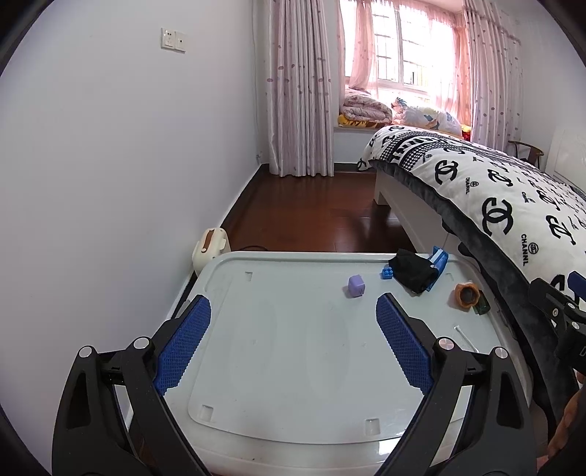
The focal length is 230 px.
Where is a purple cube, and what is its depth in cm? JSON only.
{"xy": [356, 286], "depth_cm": 38.7}
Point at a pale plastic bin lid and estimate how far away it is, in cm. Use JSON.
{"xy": [293, 366], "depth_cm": 29.6}
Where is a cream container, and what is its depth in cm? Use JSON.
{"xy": [211, 249], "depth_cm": 74.3}
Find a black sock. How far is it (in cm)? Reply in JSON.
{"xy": [414, 273], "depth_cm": 39.5}
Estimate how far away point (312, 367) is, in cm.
29.5
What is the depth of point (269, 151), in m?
1.834
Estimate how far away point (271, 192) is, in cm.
173.4
